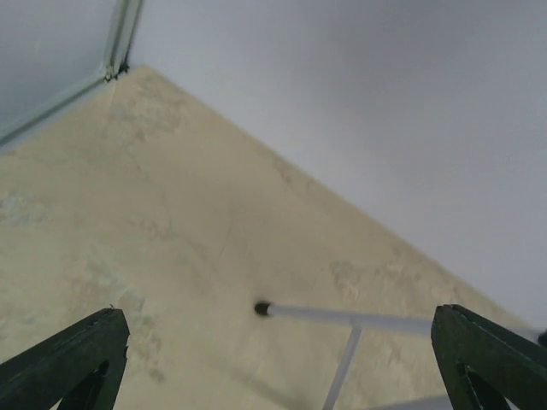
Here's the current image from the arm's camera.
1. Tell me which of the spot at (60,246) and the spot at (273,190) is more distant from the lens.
the spot at (273,190)
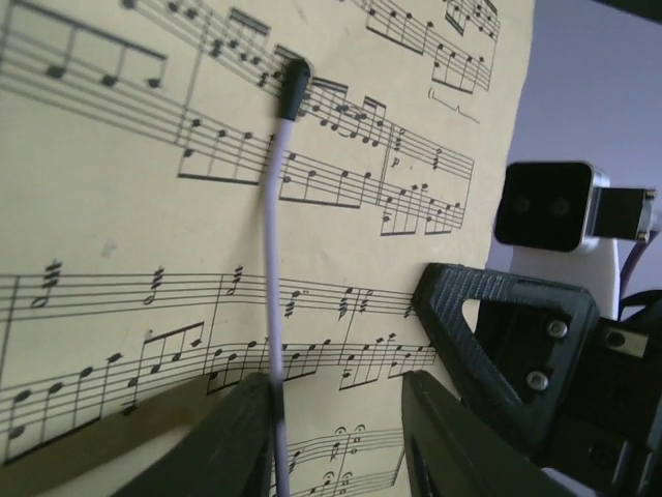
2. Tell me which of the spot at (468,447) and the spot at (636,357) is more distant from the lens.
the spot at (636,357)
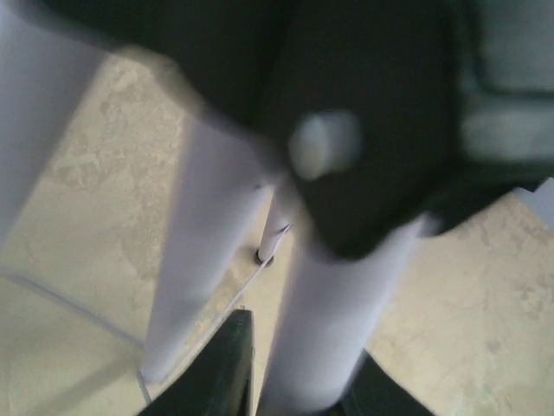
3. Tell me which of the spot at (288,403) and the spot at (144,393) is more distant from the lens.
the spot at (144,393)
